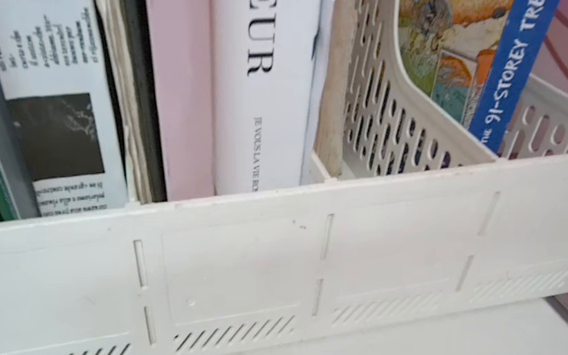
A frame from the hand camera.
Input: From the camera, how far is the point at (537, 349)?
Output: 9.9 inches
Input: Estimate the true distance between the point at (241, 206) and the point at (14, 344).
Output: 4.5 inches
Input: Quick check: how far is the point at (470, 299) from the point at (313, 151)?
Output: 5.0 inches
Input: Which is further off, the point at (14, 344) or the point at (191, 345)?
Output: the point at (191, 345)
